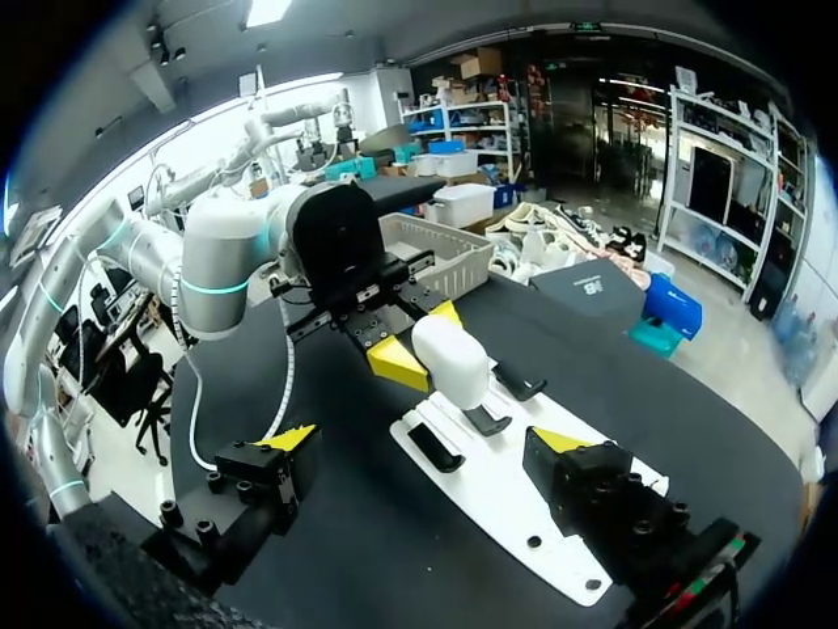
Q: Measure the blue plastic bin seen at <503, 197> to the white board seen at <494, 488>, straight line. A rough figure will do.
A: 344 cm
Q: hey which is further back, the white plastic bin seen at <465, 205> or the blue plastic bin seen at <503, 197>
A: the blue plastic bin
